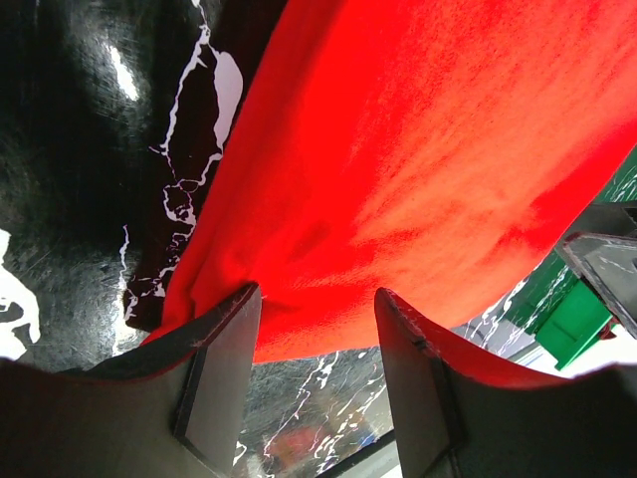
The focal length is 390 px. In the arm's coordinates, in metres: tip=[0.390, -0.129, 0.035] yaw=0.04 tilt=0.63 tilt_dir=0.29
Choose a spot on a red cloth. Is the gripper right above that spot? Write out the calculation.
Red cloth: at (419, 146)
Going straight down, the gripper lands at: (302, 278)
Gap right in the image ≈ 0.056 m
Gap up in the image ≈ 0.042 m
Image right, in the arm's axes = (cos(yaw), sin(yaw)) = (cos(0.04), sin(0.04)) = (0.999, 0.040)
Image up, in the arm's axes = (-sin(yaw), cos(yaw)) = (-0.040, 0.999)
Move = gap right · image right + gap up · image up = 0.056 · (0.999, 0.040) + 0.042 · (-0.040, 0.999) = (0.054, 0.044) m
Target = tip + move = (0.390, -0.129) + (0.054, 0.044) = (0.444, -0.085) m
Distance to move = √(0.054² + 0.044²) = 0.070 m
Lined up (within 0.02 m)? 0.070 ≥ 0.02, so no
